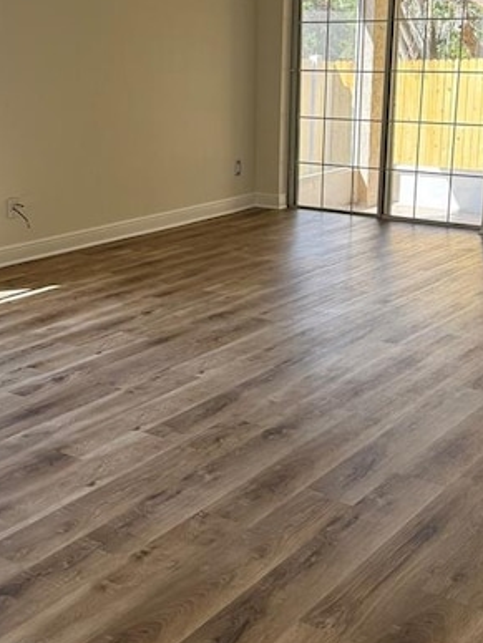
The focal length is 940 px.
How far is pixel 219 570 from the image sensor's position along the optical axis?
269 cm

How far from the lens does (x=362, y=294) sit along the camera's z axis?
5545mm

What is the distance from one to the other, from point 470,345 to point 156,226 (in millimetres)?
3525

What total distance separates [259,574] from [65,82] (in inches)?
180

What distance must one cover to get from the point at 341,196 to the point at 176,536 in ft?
18.8

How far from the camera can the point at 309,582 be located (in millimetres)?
2644

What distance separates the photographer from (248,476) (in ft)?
10.7

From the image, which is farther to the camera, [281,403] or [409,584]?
[281,403]

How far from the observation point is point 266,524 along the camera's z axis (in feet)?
9.67

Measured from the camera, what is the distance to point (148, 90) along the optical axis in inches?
281

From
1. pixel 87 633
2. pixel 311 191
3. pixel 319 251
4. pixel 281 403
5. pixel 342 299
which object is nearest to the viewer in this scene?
pixel 87 633

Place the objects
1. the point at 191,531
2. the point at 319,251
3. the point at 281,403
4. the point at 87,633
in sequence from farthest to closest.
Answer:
the point at 319,251 > the point at 281,403 > the point at 191,531 > the point at 87,633

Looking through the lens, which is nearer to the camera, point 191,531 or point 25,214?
point 191,531

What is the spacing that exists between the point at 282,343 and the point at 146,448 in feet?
4.37

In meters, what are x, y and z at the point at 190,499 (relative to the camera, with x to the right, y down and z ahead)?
(-0.17, 0.58, 3.10)

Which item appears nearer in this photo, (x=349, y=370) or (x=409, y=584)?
(x=409, y=584)

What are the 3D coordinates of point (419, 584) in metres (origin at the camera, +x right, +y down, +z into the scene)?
(0.49, 0.72, 2.64)

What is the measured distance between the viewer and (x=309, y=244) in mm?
6908

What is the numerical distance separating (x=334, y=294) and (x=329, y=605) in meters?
3.16

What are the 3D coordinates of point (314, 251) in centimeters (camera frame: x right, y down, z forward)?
(52, -51, 669)

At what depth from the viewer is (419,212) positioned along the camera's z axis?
7.76 metres

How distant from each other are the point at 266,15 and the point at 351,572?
6340 mm

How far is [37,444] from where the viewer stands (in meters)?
3.52
